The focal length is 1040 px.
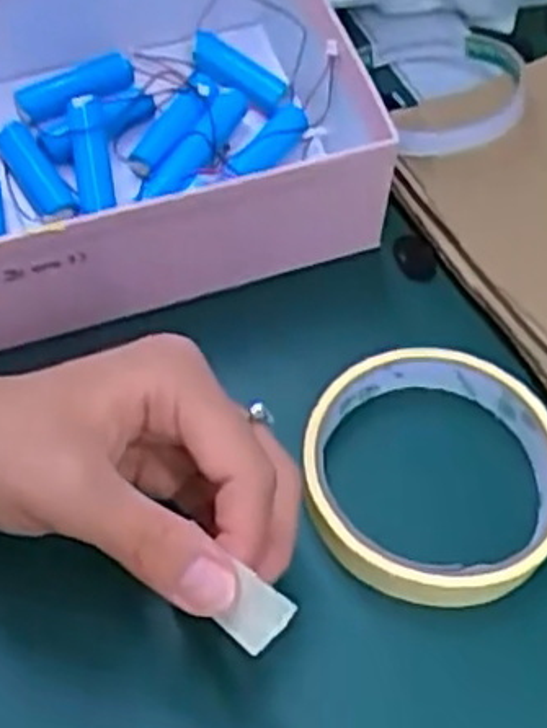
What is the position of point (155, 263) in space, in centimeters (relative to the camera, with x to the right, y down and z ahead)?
(-4.1, -3.5, 37.0)

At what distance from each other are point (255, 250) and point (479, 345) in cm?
8.7

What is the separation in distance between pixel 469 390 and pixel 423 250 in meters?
0.069

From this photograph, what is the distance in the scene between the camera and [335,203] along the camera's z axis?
376mm

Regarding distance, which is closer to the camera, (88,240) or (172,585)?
(172,585)

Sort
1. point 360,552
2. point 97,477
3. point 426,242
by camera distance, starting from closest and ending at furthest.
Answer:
point 97,477
point 360,552
point 426,242

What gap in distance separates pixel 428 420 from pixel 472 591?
0.249 ft

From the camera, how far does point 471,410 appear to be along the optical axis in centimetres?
37.5

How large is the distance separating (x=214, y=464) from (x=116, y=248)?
0.108 metres

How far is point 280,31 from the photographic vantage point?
1.440 feet

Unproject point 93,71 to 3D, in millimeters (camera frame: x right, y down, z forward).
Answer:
(-76, -123, 449)

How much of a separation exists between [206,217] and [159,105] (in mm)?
103

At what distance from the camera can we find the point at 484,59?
0.464 m

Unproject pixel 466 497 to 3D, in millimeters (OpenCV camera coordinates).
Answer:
(71, 49, 384)

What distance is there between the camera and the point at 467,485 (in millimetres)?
383

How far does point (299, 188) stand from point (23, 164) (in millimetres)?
127

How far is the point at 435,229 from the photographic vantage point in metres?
0.403

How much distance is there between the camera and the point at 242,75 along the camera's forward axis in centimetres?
44.1

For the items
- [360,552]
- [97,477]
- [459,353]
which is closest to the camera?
[97,477]

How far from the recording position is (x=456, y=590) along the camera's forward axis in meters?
0.325

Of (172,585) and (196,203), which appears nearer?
(172,585)

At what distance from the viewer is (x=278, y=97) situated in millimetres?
434
